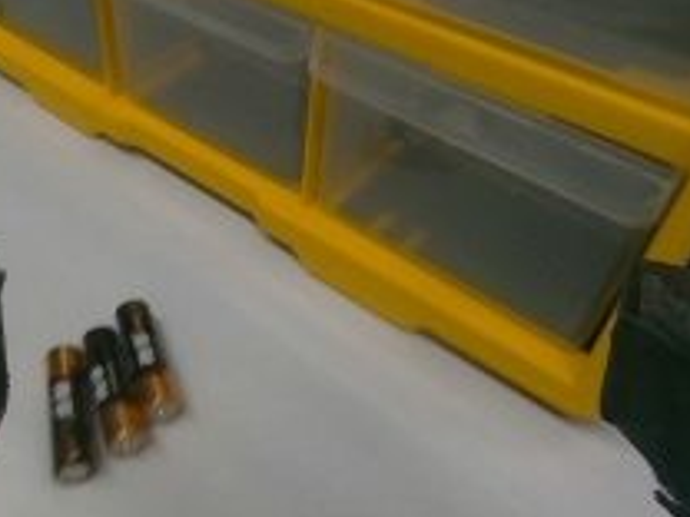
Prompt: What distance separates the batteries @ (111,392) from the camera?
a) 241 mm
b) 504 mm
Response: a)

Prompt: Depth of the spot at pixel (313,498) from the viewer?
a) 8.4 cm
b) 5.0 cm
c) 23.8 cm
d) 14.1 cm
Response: c)

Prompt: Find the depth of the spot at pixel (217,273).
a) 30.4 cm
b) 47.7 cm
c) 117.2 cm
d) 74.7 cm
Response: a)

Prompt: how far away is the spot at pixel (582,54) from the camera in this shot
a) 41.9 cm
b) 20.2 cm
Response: b)

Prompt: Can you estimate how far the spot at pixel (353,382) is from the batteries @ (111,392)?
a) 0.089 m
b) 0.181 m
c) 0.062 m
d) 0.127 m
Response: a)

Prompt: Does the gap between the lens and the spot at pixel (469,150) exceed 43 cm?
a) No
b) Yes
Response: a)

